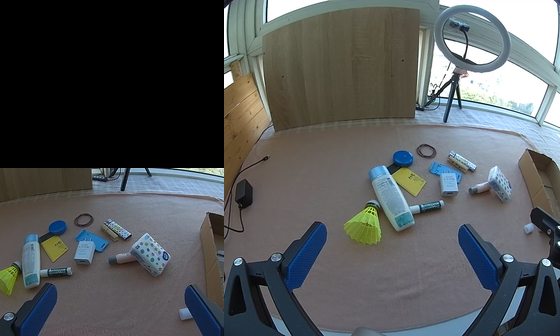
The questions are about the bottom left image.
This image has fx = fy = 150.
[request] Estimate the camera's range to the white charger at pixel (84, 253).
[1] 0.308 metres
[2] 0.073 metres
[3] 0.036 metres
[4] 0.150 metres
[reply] 1
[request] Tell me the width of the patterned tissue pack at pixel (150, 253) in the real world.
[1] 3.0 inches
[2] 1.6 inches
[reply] 1
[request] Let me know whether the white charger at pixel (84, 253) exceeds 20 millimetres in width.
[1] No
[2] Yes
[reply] 2
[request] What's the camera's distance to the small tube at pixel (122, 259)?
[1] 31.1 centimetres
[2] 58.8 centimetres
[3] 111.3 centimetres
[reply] 1
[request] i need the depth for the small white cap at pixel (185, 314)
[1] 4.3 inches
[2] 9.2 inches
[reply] 2
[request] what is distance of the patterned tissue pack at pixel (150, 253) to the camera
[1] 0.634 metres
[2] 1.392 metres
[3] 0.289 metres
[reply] 3
